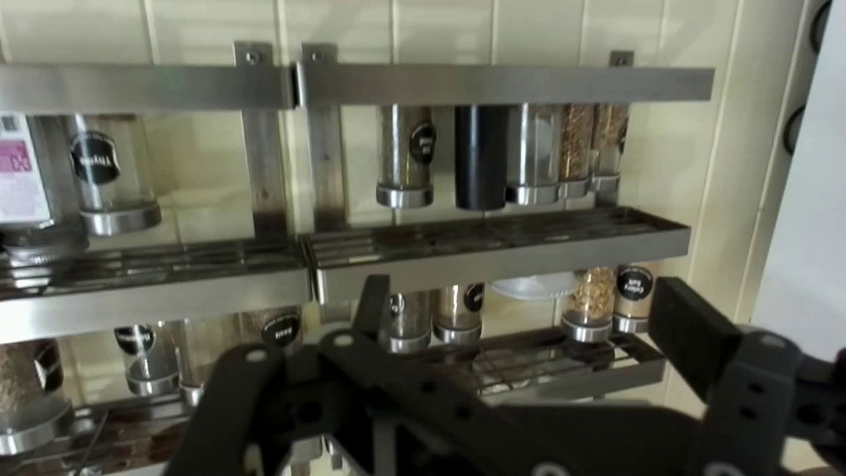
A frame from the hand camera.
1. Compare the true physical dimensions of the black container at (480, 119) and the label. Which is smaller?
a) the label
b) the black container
a
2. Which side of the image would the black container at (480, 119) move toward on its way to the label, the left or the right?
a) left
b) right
a
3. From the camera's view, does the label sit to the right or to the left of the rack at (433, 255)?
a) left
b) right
a
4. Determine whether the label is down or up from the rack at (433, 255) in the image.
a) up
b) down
a
